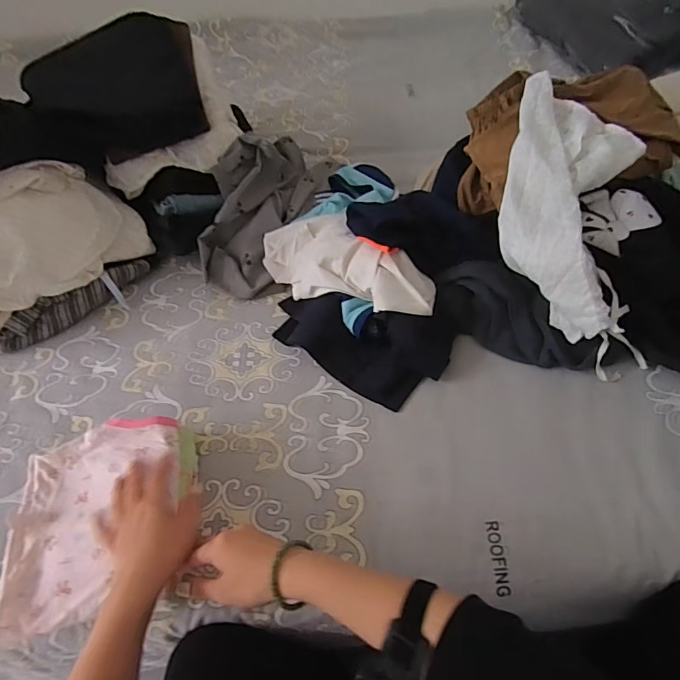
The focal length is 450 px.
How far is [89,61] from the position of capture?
864 mm

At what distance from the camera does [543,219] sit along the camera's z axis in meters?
0.58

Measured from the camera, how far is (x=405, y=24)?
1310 millimetres

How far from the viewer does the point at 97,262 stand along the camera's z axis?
0.82 meters

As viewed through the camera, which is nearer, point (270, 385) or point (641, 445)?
point (641, 445)

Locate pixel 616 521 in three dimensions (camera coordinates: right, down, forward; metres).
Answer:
(0.337, 0.222, 0.505)

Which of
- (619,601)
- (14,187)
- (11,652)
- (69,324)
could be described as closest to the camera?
(619,601)

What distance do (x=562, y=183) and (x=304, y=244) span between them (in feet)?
1.38

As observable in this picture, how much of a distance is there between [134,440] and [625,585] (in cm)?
61.9

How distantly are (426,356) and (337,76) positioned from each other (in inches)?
37.20

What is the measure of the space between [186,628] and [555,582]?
1.425 ft

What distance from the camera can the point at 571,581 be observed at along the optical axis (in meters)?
0.48

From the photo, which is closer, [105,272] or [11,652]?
[11,652]

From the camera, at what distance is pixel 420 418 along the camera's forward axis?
63.1cm

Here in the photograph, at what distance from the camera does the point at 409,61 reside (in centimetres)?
124.2

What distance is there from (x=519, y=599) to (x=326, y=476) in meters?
0.28

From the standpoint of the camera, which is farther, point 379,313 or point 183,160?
point 183,160

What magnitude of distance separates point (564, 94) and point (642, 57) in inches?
19.32

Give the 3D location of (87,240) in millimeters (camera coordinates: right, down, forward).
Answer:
(-408, -159, 806)

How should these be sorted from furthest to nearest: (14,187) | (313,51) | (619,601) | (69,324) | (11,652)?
(313,51) > (69,324) > (14,187) > (11,652) > (619,601)

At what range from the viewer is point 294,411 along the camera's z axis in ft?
2.21

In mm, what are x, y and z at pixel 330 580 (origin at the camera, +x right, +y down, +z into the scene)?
(-7, 214, 392)

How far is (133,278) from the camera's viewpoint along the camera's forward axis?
0.86 m
